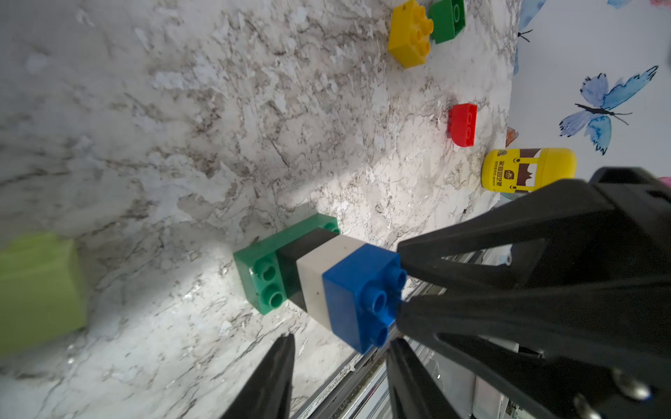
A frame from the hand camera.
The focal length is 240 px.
The forward offset of the green base brick @ (261, 261) from the gripper's fingertips along the approach axis is 3.5 centimetres.
The lateral correction needed for the green base brick @ (261, 261) is to the left.
From the wrist cam's viewpoint, getting the tool on the green base brick @ (261, 261) means going up.
